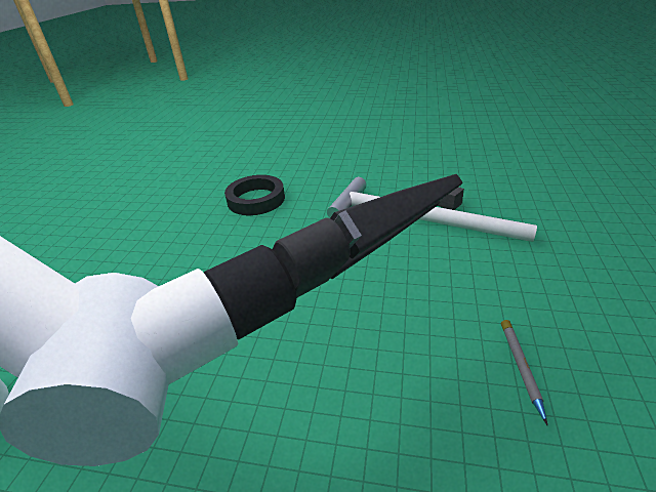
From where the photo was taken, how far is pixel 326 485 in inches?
14.37

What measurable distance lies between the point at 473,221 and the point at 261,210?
0.348 metres

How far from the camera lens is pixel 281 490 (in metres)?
0.364

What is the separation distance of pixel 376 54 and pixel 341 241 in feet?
4.990

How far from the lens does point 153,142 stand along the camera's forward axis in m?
1.027

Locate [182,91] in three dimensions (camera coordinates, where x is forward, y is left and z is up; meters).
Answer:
(1.366, 0.474, 0.504)

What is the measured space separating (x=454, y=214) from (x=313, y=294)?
10.19 inches

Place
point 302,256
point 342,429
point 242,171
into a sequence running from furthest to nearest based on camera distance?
point 242,171 → point 342,429 → point 302,256

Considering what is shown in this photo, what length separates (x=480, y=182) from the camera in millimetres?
766

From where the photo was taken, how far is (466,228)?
64.5cm

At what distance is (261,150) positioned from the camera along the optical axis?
94.9 cm

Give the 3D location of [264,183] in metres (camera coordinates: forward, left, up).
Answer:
(0.790, 0.119, 0.117)

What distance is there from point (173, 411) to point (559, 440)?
0.375m

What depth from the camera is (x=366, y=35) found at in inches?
74.57

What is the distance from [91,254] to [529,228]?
672mm

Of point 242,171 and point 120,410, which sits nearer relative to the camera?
point 120,410

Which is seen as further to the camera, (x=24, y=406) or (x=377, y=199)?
(x=377, y=199)

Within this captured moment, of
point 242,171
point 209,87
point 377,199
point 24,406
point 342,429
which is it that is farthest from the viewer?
point 209,87

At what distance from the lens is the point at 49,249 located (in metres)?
0.685

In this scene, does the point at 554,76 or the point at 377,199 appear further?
the point at 554,76

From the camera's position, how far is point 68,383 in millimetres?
188

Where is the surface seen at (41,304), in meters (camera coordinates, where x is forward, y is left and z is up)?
(0.220, 0.151, -0.031)

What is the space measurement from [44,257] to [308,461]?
1.804ft
